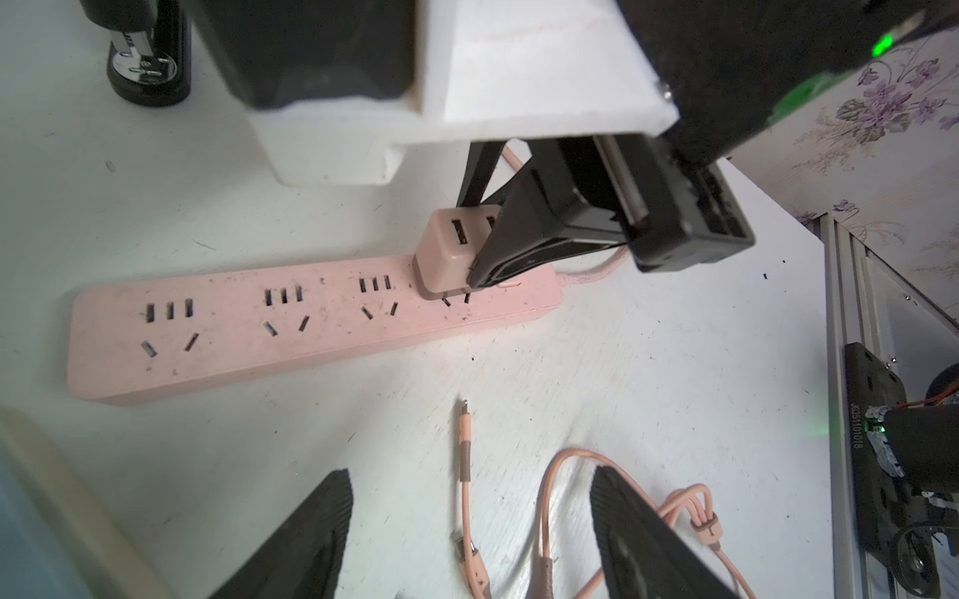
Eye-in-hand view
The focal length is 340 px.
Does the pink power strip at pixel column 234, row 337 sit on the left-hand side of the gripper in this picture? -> Yes
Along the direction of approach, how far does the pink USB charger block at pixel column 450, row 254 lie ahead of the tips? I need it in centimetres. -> The pink USB charger block at pixel column 450, row 254: 7.4cm.
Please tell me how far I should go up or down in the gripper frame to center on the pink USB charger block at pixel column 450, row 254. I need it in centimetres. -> I'd say 3.8cm up.
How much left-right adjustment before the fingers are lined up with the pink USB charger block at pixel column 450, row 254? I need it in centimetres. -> 1.0cm left, approximately.
